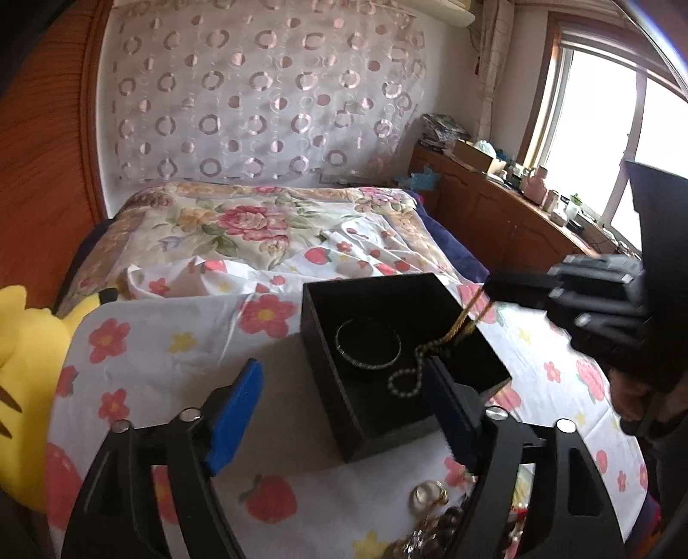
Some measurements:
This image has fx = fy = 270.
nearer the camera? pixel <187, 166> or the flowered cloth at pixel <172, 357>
flowered cloth at pixel <172, 357>
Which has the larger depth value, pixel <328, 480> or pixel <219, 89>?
pixel <219, 89>
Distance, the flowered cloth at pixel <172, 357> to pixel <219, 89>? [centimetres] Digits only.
182.3
